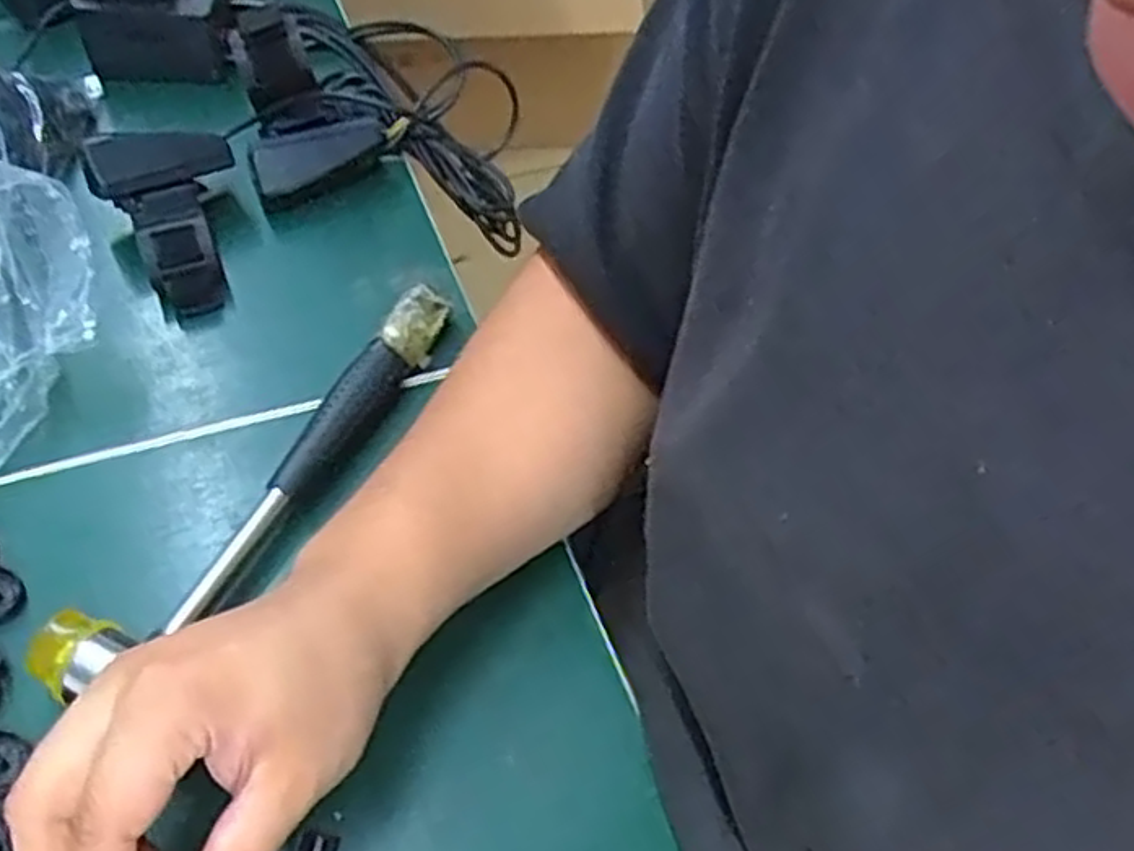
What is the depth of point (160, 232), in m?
0.463
